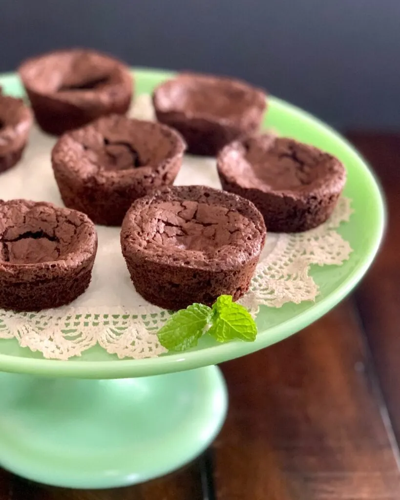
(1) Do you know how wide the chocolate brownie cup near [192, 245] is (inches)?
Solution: It measures about 2.7 in.
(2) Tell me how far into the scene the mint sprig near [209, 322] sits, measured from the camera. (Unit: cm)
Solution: Roughly 42.7 cm.
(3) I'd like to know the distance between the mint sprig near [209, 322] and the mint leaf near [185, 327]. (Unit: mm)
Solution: It's about 12 mm.
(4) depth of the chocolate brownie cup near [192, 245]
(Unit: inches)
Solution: Estimated at 18.6 in.
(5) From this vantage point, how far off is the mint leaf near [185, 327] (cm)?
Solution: Looks like 42.1 cm.
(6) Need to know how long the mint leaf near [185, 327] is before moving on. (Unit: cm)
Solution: About 2.7 cm, I think.
